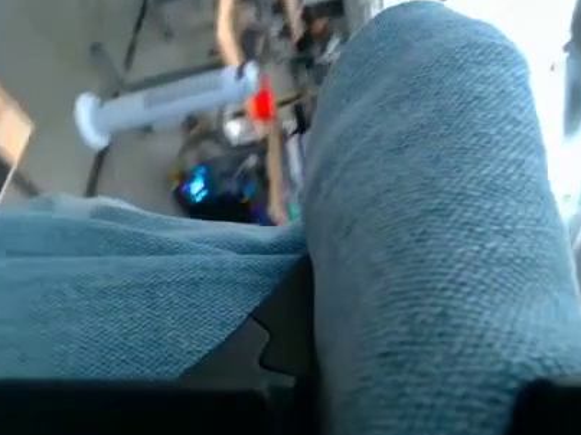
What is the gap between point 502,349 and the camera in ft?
0.19

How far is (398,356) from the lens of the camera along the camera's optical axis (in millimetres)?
62

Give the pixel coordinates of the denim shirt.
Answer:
(427, 195)

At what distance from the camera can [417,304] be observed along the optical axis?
0.06 metres

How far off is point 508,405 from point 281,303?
0.04 m

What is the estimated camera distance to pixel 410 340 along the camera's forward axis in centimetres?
6.2

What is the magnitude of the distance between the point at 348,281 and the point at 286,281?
0.063ft

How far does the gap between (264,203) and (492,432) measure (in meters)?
3.29

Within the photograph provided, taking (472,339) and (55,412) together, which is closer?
(55,412)

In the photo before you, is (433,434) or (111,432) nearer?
(111,432)

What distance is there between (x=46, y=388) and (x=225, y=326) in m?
0.07

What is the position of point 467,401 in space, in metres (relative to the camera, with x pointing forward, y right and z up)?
(0.052, 0.020, -0.020)

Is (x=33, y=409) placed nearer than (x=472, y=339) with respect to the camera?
Yes

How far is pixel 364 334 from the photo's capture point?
68mm

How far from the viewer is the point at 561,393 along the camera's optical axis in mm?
35

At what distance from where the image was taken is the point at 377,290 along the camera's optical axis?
70 millimetres

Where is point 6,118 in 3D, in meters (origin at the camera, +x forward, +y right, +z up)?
(0.661, -0.412, 0.143)

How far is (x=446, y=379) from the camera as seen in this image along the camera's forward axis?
0.187 ft
